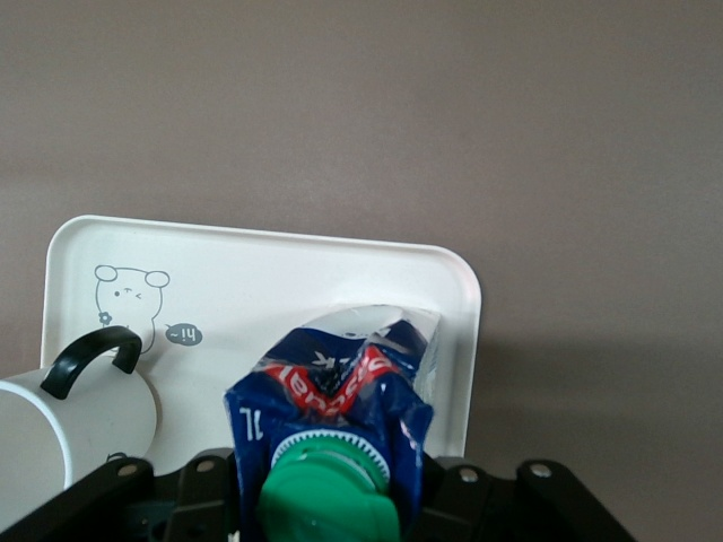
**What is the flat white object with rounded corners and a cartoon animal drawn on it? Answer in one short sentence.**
It is a white tray.

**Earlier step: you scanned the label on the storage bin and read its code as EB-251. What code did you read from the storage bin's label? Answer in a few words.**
EB-251

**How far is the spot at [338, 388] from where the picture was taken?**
around 11.5 cm

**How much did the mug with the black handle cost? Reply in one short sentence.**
I can't tell the mug's price from the photo.

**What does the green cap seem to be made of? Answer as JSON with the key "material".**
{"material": "plastic"}

